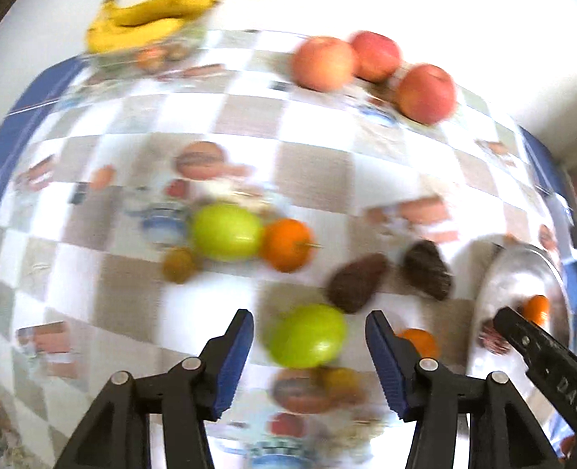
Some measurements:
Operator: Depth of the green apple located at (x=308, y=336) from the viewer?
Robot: 5.4 inches
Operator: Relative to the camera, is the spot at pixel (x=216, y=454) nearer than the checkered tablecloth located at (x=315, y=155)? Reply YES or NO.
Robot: YES
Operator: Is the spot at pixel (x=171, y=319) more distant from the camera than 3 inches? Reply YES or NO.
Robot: YES
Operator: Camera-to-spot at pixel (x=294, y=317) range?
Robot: 5.7 inches
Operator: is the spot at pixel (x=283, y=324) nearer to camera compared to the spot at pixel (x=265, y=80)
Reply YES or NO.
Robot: YES
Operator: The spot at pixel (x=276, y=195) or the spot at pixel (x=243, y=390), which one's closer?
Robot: the spot at pixel (x=243, y=390)
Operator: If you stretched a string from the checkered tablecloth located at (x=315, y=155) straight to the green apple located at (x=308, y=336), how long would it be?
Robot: 5.9 inches
